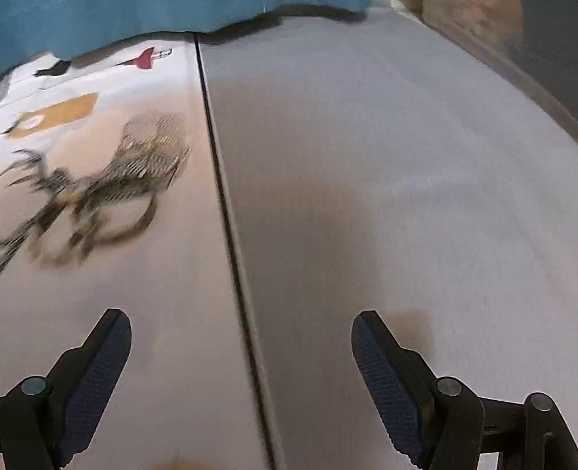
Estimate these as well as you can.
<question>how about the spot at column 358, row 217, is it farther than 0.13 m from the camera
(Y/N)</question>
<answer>Y</answer>
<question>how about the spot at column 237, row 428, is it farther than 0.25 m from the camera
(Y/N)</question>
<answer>N</answer>
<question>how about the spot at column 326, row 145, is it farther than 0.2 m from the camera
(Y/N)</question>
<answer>Y</answer>
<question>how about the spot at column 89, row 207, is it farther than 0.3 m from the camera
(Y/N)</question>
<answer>N</answer>
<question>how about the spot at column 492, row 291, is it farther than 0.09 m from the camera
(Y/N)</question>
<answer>Y</answer>
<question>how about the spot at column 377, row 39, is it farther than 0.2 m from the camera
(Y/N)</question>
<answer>Y</answer>
